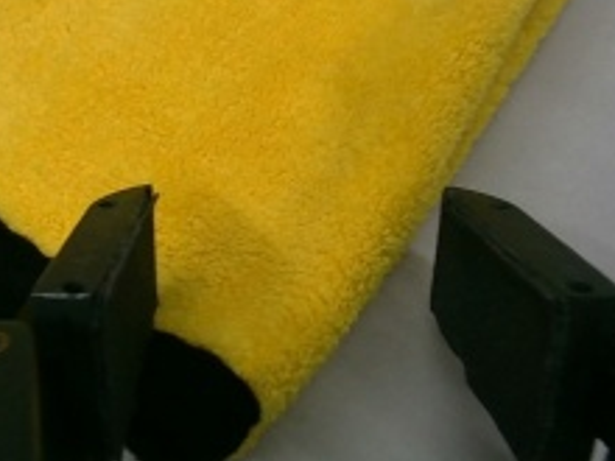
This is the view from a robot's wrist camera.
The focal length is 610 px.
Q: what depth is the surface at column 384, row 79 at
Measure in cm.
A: 10.4 cm
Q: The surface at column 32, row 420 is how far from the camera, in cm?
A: 5.3 cm
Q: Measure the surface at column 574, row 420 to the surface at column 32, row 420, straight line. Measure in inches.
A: 2.3 in
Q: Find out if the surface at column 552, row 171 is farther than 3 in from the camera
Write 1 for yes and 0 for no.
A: 1
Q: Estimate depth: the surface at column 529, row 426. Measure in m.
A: 0.074 m
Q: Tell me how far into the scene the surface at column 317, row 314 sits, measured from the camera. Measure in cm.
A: 9.0 cm
